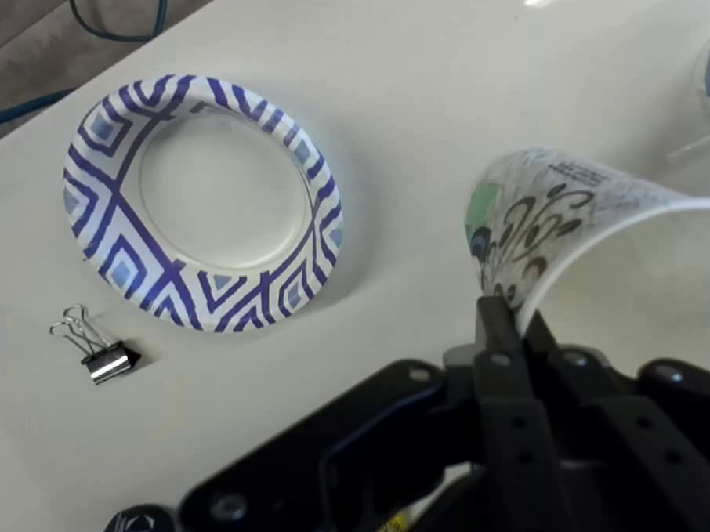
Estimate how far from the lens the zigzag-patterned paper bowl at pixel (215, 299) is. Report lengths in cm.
35.2

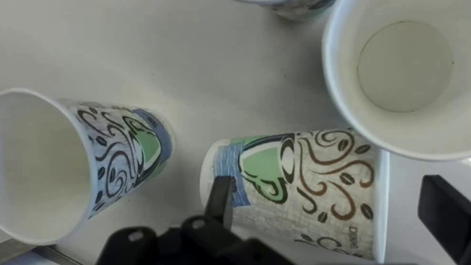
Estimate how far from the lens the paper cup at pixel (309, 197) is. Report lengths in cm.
20.3

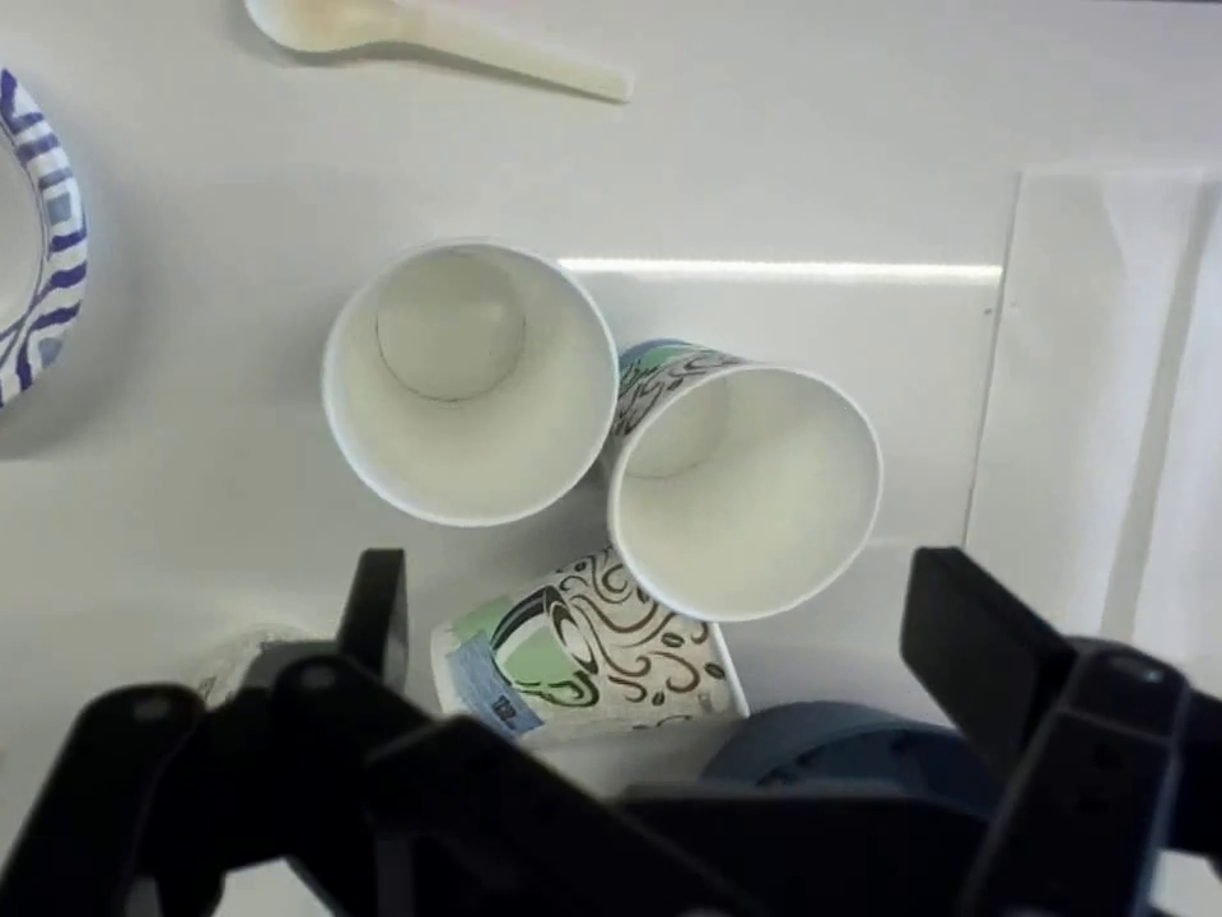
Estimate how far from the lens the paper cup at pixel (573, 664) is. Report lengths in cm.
36.7

